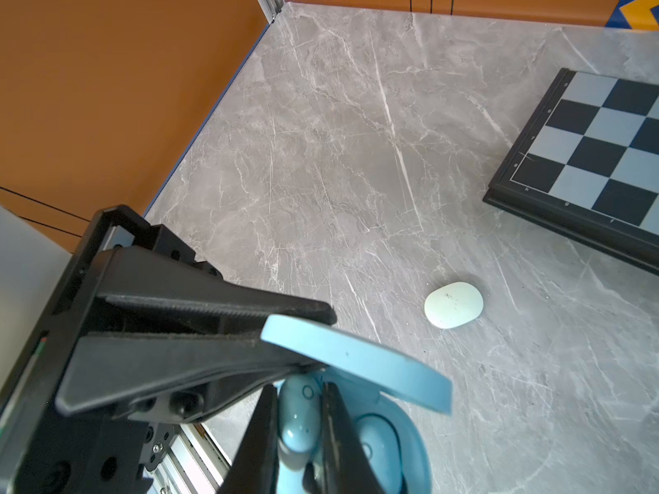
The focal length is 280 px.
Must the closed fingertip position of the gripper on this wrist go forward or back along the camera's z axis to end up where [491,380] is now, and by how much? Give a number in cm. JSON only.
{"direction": "forward", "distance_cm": 21.8}

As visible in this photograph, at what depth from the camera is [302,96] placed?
1.672 ft

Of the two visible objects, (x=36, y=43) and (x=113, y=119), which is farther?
(x=113, y=119)

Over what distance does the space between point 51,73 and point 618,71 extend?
0.787 m

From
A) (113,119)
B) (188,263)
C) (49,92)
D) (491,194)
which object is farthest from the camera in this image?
(113,119)

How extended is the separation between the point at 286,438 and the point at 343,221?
0.345 m

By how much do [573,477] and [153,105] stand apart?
77.8 cm

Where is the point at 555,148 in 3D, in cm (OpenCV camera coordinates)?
(24.1, -10.0, 32.3)

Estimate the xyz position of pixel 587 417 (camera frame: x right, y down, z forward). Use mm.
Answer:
(234, 146, 286)

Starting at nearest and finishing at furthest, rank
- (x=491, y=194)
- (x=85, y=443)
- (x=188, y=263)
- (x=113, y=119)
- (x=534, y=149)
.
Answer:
(x=85, y=443) < (x=188, y=263) < (x=534, y=149) < (x=491, y=194) < (x=113, y=119)

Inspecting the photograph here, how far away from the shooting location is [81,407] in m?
0.071

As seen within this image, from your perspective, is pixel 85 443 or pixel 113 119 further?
pixel 113 119

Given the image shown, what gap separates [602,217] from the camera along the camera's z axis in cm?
29.5

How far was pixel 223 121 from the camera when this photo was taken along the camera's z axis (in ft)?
1.836

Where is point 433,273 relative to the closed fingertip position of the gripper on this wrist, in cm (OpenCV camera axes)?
(13.6, -1.8, 26.3)

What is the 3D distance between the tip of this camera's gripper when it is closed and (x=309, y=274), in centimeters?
31.1

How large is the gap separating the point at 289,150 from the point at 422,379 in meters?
0.462

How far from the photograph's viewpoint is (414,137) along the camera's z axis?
16.45 inches

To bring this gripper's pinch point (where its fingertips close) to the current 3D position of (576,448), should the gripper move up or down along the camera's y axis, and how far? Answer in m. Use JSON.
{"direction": "down", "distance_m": 0.122}

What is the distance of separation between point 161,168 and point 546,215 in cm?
67.9

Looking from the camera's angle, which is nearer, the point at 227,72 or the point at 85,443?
the point at 85,443

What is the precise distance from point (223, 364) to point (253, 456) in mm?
25

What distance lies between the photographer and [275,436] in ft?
0.237

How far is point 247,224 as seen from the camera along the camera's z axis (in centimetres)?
46.4

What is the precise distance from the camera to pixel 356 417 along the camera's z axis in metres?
0.092

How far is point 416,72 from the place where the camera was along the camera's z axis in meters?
0.450

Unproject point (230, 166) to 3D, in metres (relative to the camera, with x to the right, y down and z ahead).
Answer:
(-0.193, -0.147, 0.516)
